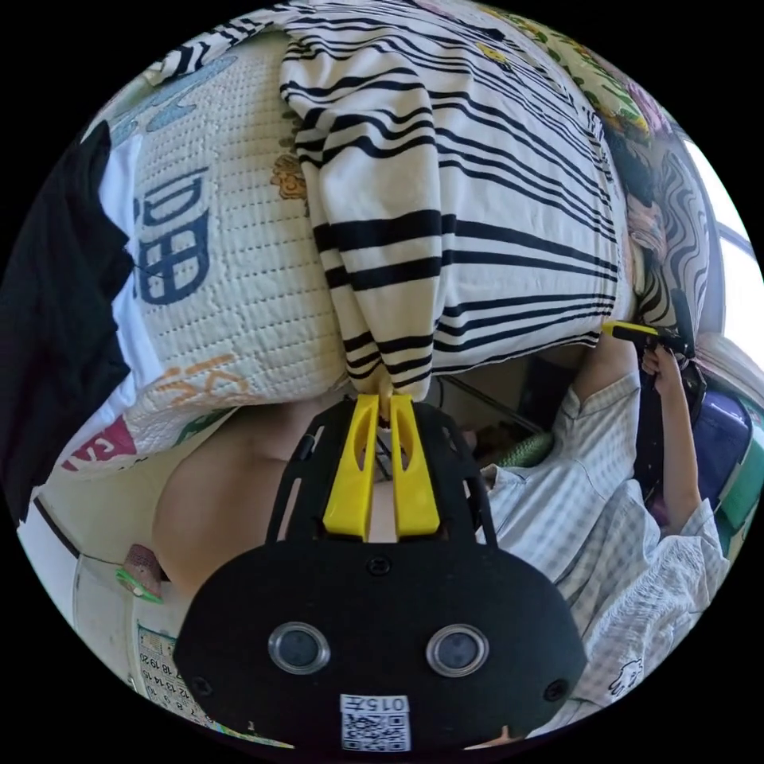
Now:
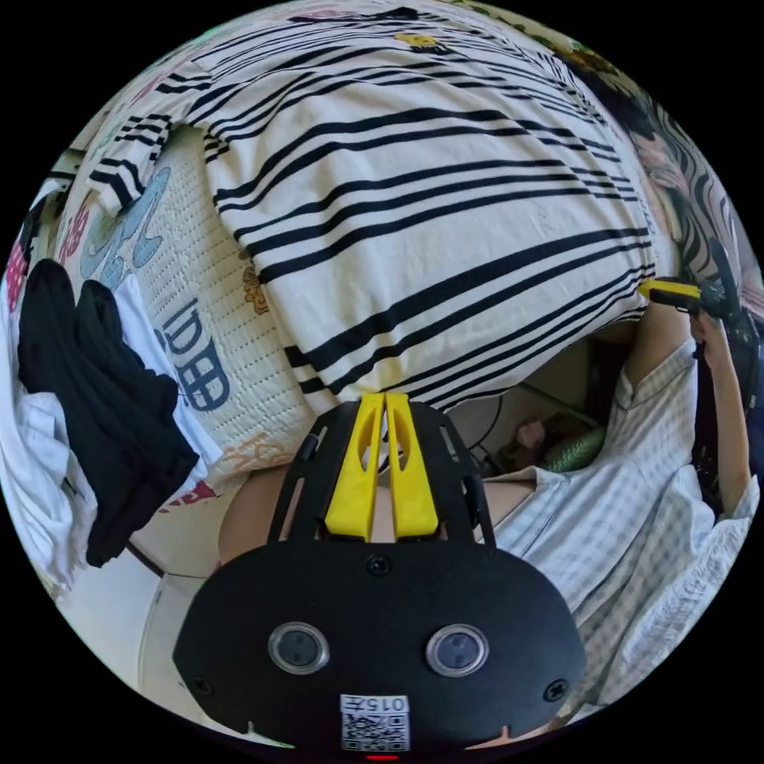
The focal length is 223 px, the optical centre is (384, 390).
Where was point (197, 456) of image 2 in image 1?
[128, 369]
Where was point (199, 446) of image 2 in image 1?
[133, 357]
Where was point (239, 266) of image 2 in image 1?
[275, 150]
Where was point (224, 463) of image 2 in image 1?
[158, 393]
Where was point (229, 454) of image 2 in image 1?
[170, 380]
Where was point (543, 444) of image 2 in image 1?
[474, 452]
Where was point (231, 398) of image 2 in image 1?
[203, 288]
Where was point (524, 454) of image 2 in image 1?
hidden
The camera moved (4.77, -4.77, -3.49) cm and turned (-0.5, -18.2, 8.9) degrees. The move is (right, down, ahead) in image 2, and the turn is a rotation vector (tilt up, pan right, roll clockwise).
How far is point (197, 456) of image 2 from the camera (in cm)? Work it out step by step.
In image 1: (128, 369)
Lens distortion: too large to triangulate
Depth by eye ≈ 14.4 cm
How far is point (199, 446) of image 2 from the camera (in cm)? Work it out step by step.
In image 1: (133, 357)
Lens distortion: too large to triangulate
Depth by eye ≈ 14.7 cm
